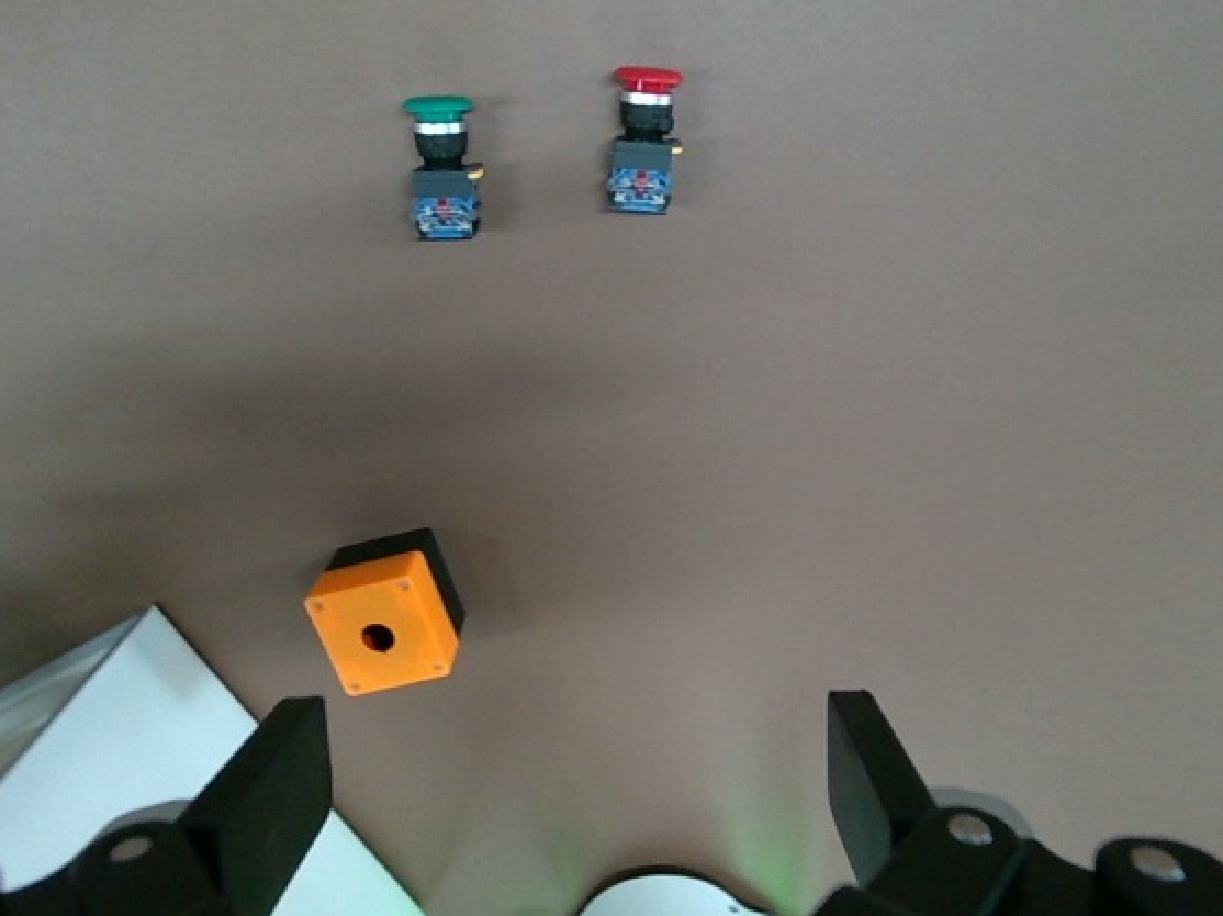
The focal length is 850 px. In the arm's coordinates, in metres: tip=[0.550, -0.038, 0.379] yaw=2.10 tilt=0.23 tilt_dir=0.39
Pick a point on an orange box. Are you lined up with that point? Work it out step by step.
Orange box: at (383, 605)
Where the gripper would land: (630, 286)
Offset right in the picture ≈ -0.155 m
Offset up in the picture ≈ -0.188 m
Picture right, in the arm's axes = (cos(yaw), sin(yaw)) = (cos(2.10), sin(2.10)) = (-0.505, 0.863)
Picture up, in the arm's axes = (-sin(yaw), cos(yaw)) = (-0.863, -0.505)
Move = offset right · picture right + offset up · picture up = -0.155 · (-0.505, 0.863) + (-0.188) · (-0.863, -0.505) = (0.241, -0.039) m
Target = tip + move = (0.550, -0.038) + (0.241, -0.039) = (0.791, -0.077) m
Distance to move = √(0.241² + (-0.039)²) = 0.244 m
Lined up (within 0.02 m)? 0.244 ≥ 0.02, so no
